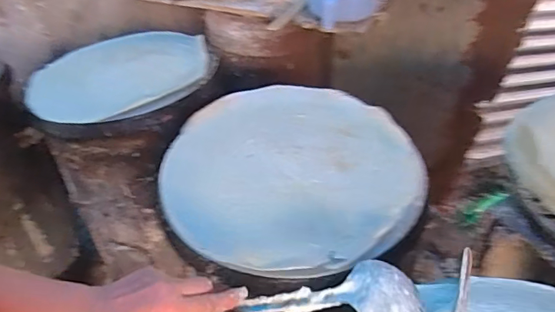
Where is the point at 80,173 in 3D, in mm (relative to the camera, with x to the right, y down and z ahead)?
(-382, 34, 891)

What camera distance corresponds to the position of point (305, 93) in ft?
2.62

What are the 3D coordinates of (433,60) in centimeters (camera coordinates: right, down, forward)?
(42.9, -26.2, 126.5)

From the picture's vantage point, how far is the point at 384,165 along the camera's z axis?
26.33 inches

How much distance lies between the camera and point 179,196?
2.098ft

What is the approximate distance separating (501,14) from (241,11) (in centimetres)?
61.1

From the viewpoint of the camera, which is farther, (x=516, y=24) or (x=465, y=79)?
(x=465, y=79)

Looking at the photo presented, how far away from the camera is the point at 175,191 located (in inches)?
25.44

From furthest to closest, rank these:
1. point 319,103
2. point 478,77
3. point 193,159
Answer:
point 478,77, point 319,103, point 193,159

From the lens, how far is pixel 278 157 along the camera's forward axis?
0.69 metres

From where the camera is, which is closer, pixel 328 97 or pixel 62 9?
pixel 328 97

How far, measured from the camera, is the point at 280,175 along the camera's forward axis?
666mm

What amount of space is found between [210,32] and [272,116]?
0.45 m

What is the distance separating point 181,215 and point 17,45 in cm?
103.3

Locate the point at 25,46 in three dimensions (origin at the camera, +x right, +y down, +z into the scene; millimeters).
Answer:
(-738, -321, 1343)

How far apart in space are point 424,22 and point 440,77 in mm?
161

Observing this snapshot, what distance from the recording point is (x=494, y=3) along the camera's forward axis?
3.533 ft

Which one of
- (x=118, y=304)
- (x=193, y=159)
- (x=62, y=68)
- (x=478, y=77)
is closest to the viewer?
(x=118, y=304)

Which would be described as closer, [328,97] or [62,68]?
[328,97]

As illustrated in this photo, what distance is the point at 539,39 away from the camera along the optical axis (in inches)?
62.86

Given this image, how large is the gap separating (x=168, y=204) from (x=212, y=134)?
0.470ft

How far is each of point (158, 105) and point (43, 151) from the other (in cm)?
42.1

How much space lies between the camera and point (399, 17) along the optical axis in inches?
49.16
